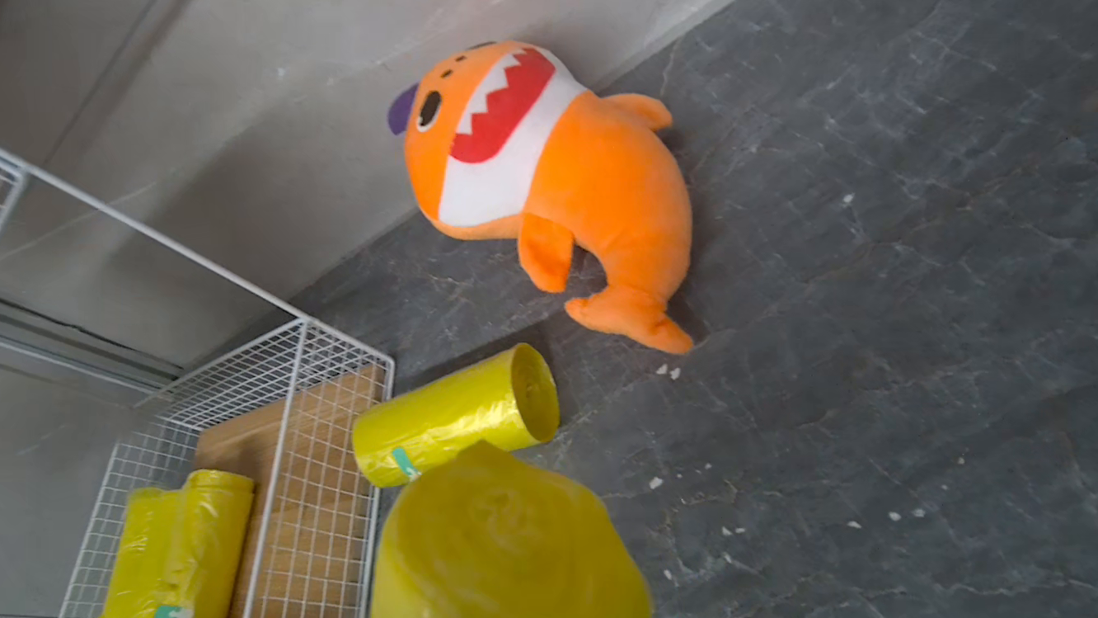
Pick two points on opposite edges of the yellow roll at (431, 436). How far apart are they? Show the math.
Physical size ≈ 13.0 cm
Edges: (360, 467), (554, 383)
Size in pixels = √((554 − 360)² + (467 − 383)²) = 211 px
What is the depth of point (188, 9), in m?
0.372
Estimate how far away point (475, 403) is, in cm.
30.0
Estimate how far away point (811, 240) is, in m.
0.261
